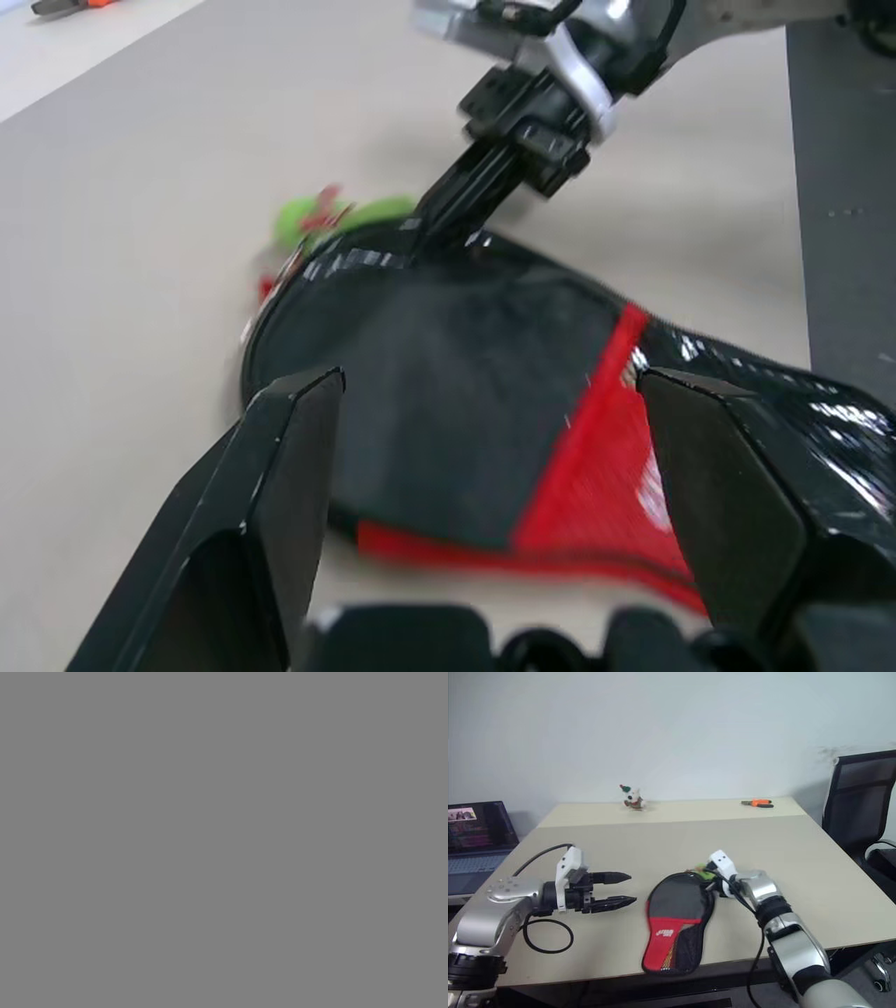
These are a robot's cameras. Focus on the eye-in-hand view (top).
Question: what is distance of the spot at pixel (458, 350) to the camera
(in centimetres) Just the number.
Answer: 25.3

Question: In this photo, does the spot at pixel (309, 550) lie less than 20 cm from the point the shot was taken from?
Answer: yep

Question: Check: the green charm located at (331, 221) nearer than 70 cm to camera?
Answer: yep

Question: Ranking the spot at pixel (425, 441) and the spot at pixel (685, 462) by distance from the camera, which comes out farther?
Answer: spot at pixel (425, 441)

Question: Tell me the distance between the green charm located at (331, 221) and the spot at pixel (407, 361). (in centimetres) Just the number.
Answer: 11.5

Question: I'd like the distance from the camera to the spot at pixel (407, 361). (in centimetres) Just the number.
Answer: 24.9

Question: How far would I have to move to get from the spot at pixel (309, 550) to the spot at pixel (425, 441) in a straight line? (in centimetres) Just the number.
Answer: 15.0

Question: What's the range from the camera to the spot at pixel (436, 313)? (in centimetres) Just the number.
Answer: 26.4

